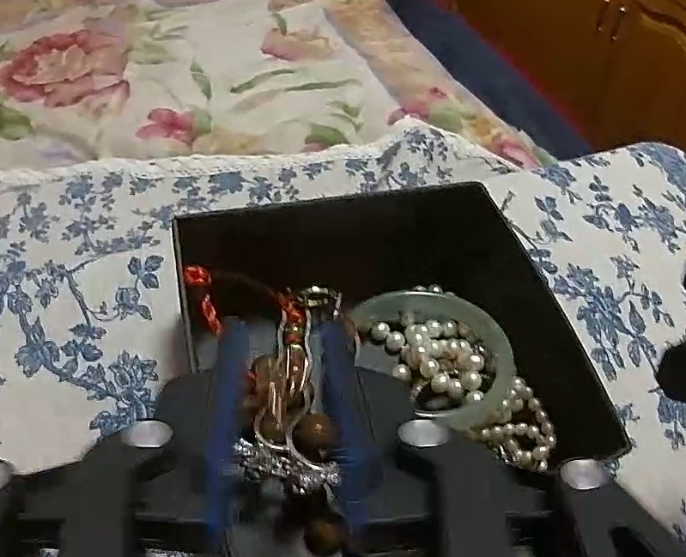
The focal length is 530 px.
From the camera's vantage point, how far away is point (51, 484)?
72mm

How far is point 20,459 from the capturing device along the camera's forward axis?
0.167 metres

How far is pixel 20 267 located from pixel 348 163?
0.426 m

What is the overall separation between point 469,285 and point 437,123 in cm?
63.1

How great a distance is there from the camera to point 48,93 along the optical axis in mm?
742

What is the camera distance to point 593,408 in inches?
6.48

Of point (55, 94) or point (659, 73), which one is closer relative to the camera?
point (55, 94)

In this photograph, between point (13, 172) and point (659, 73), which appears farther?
point (659, 73)

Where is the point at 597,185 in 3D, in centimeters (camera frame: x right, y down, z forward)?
(17.2, -5.6, 32.2)

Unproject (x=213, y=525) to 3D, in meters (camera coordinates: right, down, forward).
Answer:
(-0.018, 0.037, 0.071)

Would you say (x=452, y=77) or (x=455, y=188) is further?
(x=452, y=77)

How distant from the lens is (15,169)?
2.006 feet

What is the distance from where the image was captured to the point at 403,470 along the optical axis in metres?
0.080

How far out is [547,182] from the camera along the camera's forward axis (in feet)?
1.038

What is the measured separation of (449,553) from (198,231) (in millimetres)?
149

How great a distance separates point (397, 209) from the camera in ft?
0.686

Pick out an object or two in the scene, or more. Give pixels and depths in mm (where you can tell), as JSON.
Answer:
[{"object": "red braided cord", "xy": [207, 308]}, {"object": "pearl necklace", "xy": [446, 356]}, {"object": "black open box", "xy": [373, 232], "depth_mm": 213}, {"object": "wooden cabinet", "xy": [630, 21], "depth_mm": 1133}, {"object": "floral quilt", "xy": [132, 73], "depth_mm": 807}, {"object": "pale green jade bangle", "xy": [501, 339]}]

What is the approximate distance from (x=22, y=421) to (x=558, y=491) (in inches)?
7.49
